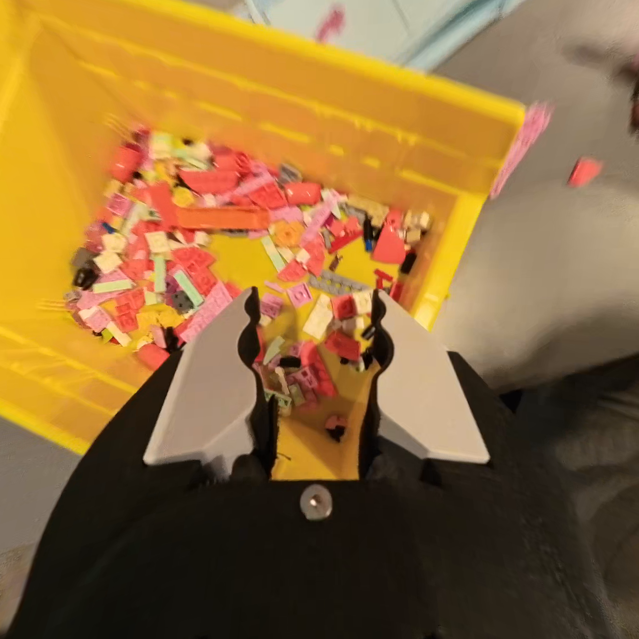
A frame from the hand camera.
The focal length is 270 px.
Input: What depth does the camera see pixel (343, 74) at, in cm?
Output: 11.8 centimetres
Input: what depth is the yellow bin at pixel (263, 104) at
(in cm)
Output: 15.0 centimetres
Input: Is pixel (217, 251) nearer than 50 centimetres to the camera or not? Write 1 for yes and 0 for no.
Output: 1
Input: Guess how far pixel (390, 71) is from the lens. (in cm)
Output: 11.3 centimetres
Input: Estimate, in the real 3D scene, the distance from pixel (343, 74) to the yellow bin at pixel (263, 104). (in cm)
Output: 5.5 centimetres
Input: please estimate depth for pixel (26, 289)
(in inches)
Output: 8.0 inches
